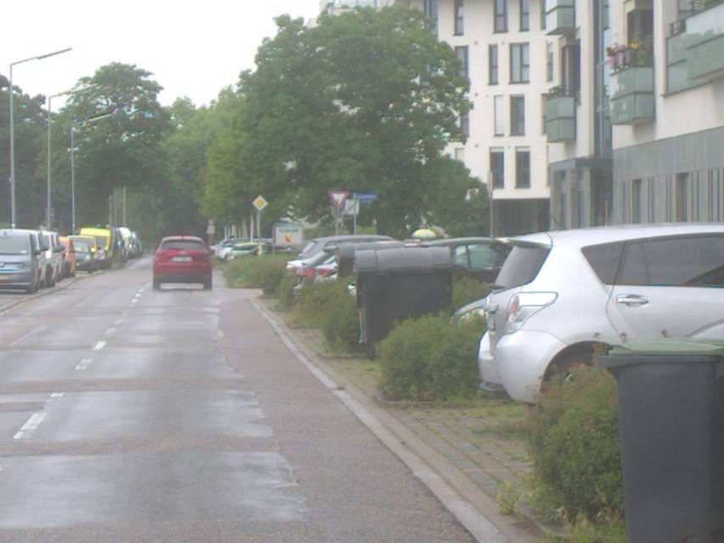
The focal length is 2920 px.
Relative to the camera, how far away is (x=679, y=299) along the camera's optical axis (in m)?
22.5

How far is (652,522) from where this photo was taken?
13.9 metres

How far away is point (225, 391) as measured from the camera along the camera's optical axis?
3091 cm

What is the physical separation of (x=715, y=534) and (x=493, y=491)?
489cm

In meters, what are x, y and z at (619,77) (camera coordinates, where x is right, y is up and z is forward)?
(6.29, 4.69, 71.60)

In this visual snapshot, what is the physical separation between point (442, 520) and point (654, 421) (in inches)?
127

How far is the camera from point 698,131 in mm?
59602

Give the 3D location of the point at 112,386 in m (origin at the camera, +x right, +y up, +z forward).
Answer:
(-2.73, -1.25, 31.89)

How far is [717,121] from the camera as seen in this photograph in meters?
56.9

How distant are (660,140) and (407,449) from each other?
42519mm

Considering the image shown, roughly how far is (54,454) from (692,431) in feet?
29.6

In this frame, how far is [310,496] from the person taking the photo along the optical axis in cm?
1795

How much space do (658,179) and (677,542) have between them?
51.1 m

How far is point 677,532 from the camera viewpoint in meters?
13.8

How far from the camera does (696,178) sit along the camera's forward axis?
59.5m

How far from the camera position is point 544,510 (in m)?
16.4

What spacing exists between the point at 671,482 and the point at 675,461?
10cm

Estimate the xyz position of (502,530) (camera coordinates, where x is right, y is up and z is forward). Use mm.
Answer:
(785, -1439, 16366)
